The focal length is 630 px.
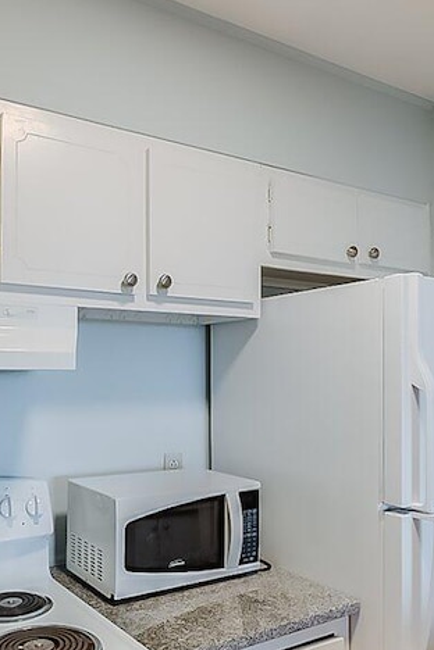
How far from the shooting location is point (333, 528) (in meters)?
1.68

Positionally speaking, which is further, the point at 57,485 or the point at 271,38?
the point at 271,38

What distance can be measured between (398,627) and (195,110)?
1.54 meters

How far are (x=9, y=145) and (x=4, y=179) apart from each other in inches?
3.3

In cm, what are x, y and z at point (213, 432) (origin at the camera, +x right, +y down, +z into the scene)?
(-2, 38, 215)

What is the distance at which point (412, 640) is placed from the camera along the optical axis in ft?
4.91

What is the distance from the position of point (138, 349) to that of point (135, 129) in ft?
2.19

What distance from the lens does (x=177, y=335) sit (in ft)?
6.99

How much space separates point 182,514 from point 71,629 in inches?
18.6

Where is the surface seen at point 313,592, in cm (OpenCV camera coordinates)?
(25, 70, 163)

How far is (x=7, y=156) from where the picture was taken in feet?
4.93

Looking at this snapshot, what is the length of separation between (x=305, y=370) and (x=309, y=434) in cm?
18

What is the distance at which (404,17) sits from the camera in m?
2.07

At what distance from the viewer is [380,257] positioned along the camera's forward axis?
7.79 ft

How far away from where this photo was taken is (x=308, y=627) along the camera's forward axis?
149cm

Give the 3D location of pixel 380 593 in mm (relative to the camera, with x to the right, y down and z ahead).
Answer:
(398, 665, 1546)

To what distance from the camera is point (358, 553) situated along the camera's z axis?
161 cm

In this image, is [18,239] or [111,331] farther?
[111,331]

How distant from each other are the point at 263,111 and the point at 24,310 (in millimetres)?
1116

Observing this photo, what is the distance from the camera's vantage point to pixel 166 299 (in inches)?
69.4

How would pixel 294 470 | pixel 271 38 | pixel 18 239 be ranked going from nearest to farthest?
1. pixel 18 239
2. pixel 294 470
3. pixel 271 38

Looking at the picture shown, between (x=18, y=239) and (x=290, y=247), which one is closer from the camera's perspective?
(x=18, y=239)

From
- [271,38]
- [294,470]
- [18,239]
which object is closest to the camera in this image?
[18,239]
